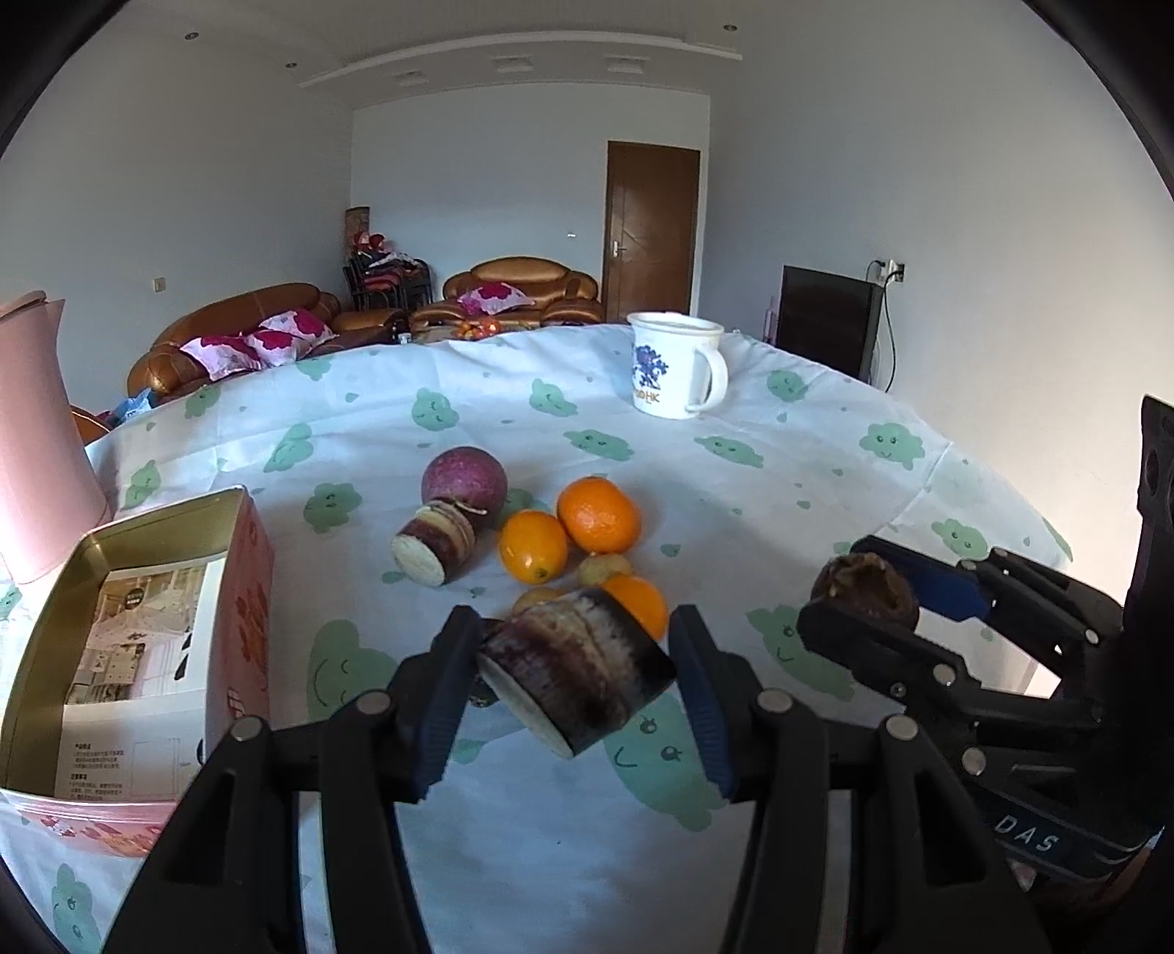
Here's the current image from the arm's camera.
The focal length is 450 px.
By the rule that equal-sized things look smaller with distance, which of two equal-sized objects at these positions would seem smallest, the white mug or the orange at (601,518)?
=> The white mug
If the rule is 'grab the white mug unless it is closer to the camera than the orange at (601,518)', should the white mug be grabbed?
=> Yes
